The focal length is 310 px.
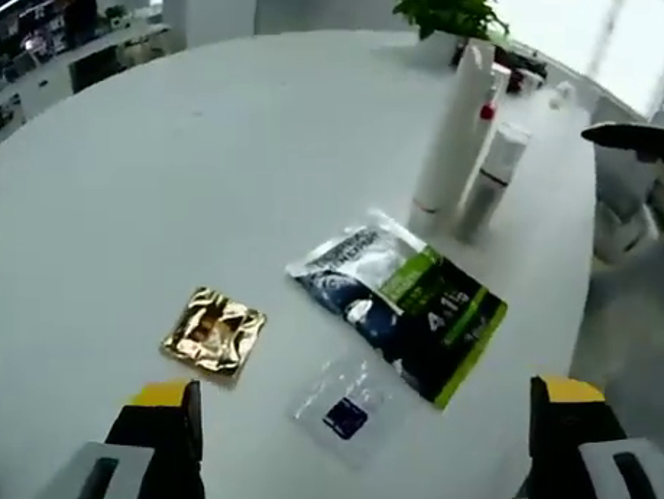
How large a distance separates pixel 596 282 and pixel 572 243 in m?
0.07

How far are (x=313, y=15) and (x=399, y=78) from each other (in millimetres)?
2527

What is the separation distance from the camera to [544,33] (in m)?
1.32

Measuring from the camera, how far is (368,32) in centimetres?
119.3

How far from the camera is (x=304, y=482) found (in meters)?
0.14

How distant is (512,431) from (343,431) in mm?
126

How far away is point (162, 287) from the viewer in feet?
0.74

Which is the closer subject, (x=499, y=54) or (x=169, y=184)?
(x=169, y=184)

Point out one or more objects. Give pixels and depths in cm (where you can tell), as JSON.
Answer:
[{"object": "green-and-black sachet pack", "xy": [407, 304], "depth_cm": 23.3}, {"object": "small clear sachet", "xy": [349, 405]}, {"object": "red collar", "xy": [488, 112]}, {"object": "tall white tube", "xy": [453, 135], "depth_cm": 20.6}, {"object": "gold foil sachet", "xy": [213, 333], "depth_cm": 20.6}, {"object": "round white table", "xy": [154, 185], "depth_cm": 30.6}]

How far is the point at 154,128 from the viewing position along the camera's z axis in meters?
0.40

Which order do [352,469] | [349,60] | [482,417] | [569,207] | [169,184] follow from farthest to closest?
1. [349,60]
2. [569,207]
3. [169,184]
4. [482,417]
5. [352,469]

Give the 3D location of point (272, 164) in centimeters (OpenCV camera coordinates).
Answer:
(-7.0, -10.0, 34.6)

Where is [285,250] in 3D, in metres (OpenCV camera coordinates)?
(-0.040, 0.001, 0.262)

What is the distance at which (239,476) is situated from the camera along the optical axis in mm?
142

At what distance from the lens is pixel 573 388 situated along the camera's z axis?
72 mm

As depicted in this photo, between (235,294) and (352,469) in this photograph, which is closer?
(352,469)

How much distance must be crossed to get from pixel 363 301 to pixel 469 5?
1.02m

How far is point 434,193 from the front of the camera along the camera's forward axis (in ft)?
0.82
